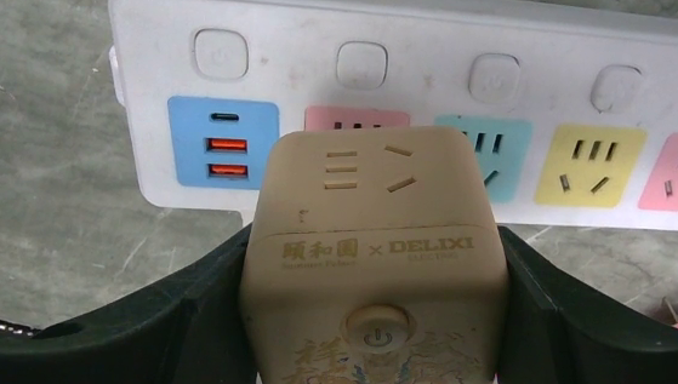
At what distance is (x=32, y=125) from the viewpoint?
0.21 m

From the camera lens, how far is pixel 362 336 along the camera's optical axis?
109 mm

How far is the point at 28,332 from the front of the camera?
0.28 m

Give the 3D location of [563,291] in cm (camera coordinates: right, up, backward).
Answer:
(4.0, -1.8, -8.9)

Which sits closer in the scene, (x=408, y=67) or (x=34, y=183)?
(x=408, y=67)

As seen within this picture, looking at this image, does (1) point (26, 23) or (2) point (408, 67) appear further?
(1) point (26, 23)

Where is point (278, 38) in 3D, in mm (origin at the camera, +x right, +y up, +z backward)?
(-17, 45, -155)

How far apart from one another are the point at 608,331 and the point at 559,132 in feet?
0.38

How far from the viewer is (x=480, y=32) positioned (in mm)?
152

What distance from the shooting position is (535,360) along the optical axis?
0.09 metres

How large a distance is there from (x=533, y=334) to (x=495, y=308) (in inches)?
0.56

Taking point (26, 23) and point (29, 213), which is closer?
point (26, 23)

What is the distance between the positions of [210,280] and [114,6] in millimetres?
91

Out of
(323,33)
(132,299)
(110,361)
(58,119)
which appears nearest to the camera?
(110,361)

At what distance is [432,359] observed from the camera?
0.12 meters

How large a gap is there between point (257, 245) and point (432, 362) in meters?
0.05

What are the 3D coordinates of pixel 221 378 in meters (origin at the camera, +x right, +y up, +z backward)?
(-0.023, -0.037, -0.110)

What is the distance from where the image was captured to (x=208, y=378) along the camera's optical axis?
103mm

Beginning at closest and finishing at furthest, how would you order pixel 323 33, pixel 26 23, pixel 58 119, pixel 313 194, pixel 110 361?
pixel 110 361 → pixel 313 194 → pixel 323 33 → pixel 26 23 → pixel 58 119

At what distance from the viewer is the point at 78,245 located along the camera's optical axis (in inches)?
9.63

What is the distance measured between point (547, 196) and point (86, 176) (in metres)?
0.18

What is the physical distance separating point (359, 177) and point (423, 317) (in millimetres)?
37

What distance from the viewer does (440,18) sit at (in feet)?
0.50
